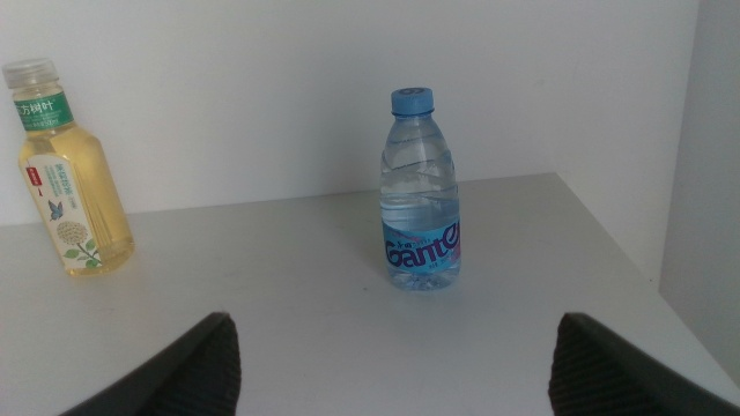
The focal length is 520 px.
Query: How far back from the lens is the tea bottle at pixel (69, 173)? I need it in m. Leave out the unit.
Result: 0.479
